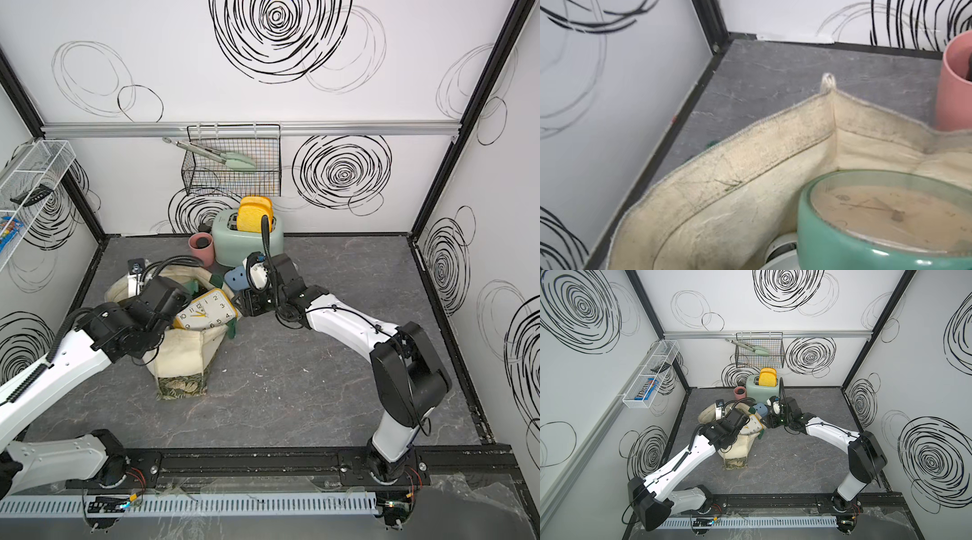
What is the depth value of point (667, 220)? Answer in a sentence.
Point (667, 220) is at a depth of 7.8 inches.
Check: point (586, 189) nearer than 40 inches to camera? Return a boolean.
true
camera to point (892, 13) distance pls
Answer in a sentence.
From the viewpoint of this photo, point (892, 13) is 21.4 inches away.
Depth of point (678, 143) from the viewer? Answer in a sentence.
Point (678, 143) has a depth from the camera of 20.4 inches.
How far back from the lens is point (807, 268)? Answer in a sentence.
The z-distance from the camera to point (807, 268) is 7.7 inches.
